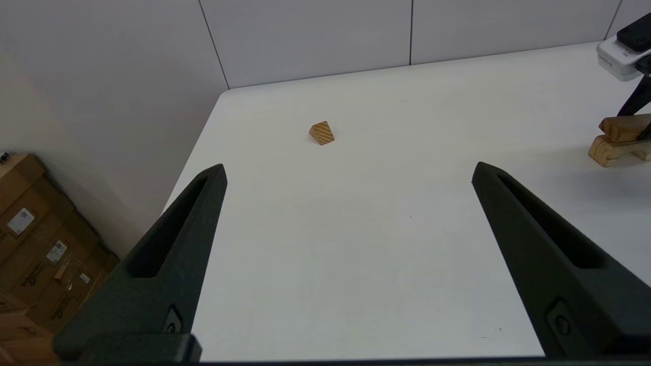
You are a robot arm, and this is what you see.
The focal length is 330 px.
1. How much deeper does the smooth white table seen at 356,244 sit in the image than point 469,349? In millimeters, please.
Approx. 93 millimeters.
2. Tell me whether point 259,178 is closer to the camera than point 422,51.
Yes.
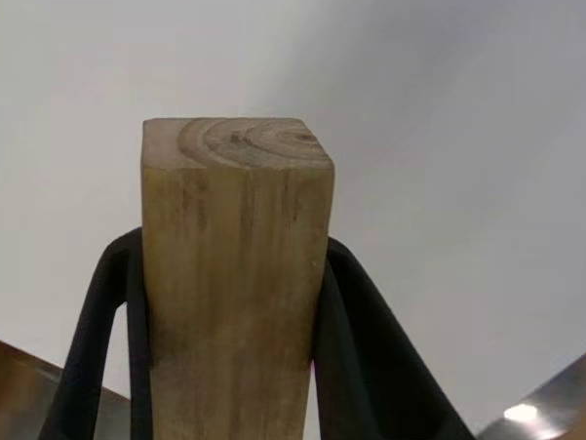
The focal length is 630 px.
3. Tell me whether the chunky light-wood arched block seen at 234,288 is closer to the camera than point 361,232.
Yes.
